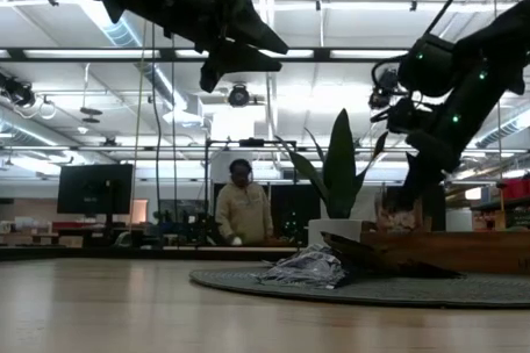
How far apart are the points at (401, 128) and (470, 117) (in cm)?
8.4
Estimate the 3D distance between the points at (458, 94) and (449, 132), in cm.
5.0
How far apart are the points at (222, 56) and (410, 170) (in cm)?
29.1
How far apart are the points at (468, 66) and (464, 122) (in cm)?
7.4
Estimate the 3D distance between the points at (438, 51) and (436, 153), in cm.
16.3
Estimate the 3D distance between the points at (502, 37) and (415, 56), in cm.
10.2
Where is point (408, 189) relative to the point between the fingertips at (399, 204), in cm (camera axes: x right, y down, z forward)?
0.8, -2.1, -1.6
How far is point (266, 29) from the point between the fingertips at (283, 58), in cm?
4.0
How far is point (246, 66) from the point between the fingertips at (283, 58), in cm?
4.6
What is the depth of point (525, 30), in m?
0.446
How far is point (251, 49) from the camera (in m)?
0.484
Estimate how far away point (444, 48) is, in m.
0.516
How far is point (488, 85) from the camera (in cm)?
47.1
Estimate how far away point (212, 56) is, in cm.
47.5
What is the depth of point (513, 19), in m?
0.450
